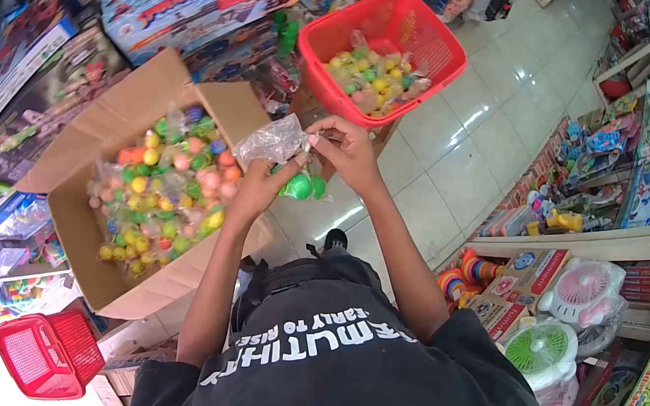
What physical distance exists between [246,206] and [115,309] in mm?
420

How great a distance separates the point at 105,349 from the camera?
3.917ft

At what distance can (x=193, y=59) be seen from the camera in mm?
681

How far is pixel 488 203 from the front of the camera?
1.611 m

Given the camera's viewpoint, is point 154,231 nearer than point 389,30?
Yes

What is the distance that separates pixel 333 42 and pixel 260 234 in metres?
0.630

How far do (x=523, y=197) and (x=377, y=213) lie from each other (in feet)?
5.292

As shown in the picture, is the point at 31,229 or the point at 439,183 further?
the point at 439,183

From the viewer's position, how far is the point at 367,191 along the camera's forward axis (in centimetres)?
41.6

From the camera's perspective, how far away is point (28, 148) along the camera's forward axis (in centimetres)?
41.2

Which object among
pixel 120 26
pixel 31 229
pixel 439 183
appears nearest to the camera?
pixel 120 26

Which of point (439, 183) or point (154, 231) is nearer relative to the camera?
point (154, 231)

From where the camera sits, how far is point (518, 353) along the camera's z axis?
2.009ft

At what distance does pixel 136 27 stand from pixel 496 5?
2038 mm

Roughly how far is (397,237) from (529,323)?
66.1 centimetres

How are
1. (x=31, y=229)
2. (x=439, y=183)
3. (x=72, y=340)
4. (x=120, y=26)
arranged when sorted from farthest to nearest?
(x=439, y=183), (x=31, y=229), (x=72, y=340), (x=120, y=26)

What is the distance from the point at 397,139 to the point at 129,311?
1.417 m

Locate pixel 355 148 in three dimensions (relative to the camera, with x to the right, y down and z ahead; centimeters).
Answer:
(4.1, -7.3, 40.0)

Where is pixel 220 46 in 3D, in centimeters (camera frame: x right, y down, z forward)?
(-27.8, -42.8, 70.7)

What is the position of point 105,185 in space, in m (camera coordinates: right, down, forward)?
(-0.515, -0.031, 0.574)

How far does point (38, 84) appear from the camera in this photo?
318 millimetres

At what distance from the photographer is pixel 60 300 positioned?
118.2 cm

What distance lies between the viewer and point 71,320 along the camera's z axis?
0.652 meters
